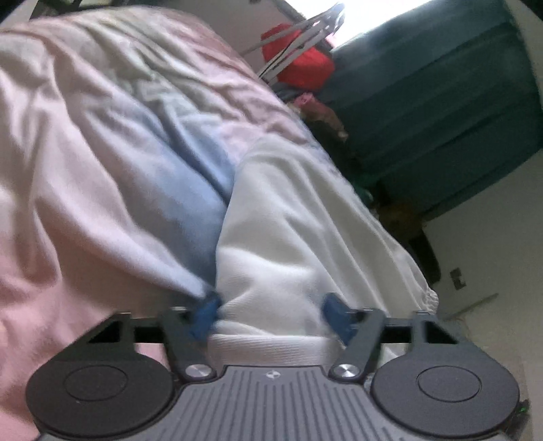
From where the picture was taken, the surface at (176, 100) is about 21.9 centimetres away.
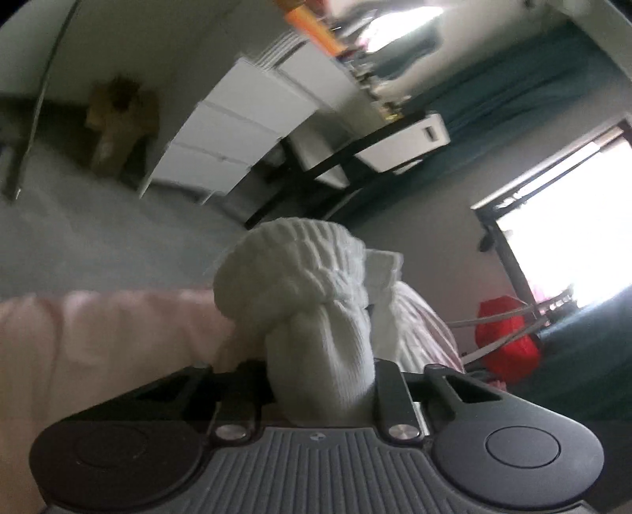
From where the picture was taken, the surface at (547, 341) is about 117.3 centimetres away.
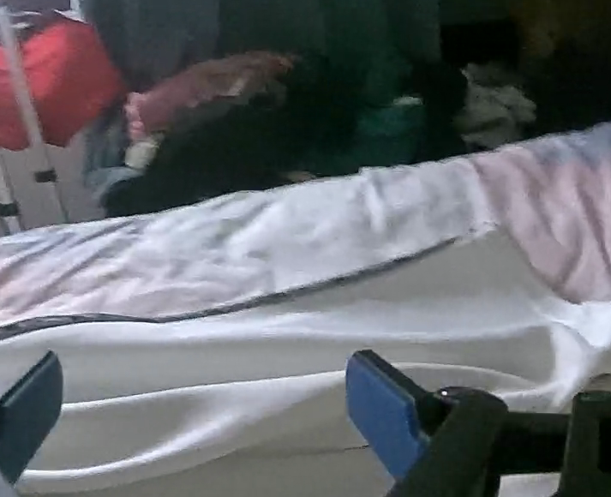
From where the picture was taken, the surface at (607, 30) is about 146.2 centimetres away.
